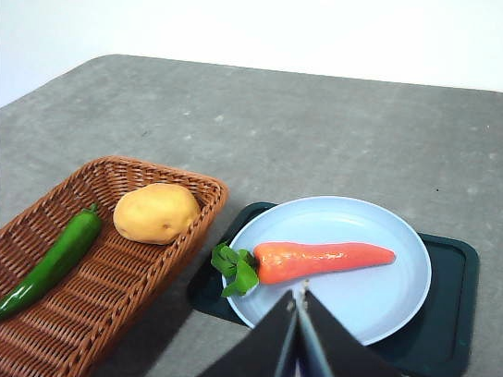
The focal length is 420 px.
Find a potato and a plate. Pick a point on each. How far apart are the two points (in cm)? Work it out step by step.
Potato: pixel (156, 212), depth ≈ 41.7 cm
Plate: pixel (383, 296), depth ≈ 39.2 cm
Difference across the image ≈ 23.5 cm
Depth difference = 41.7 − 39.2 = 2.5 cm
Straight-line distance = √(difference across the image² + depth difference²) = √(23.5² + 2.5²) = 23.6 cm
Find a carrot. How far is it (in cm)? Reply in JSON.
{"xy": [318, 260], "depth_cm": 39.8}
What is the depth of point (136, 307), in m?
0.343
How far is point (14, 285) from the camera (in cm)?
42.0
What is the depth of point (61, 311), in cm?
39.8
